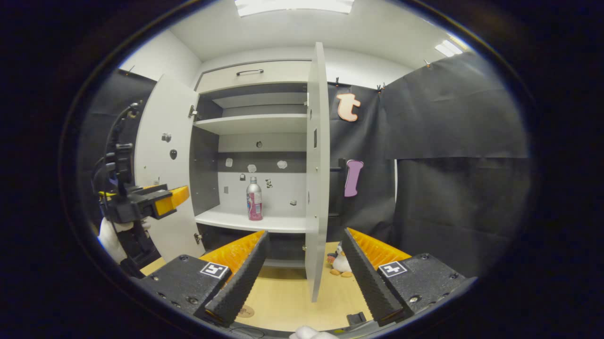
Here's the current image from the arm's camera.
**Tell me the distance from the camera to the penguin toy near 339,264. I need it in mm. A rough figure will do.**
570mm

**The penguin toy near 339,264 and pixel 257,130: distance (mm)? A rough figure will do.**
828mm

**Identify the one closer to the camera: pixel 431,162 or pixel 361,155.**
pixel 431,162

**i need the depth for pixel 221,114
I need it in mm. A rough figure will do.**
692mm

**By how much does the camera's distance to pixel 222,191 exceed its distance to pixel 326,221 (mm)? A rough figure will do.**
486mm

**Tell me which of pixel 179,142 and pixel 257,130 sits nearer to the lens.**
pixel 179,142

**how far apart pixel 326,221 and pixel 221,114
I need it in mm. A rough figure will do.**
808mm

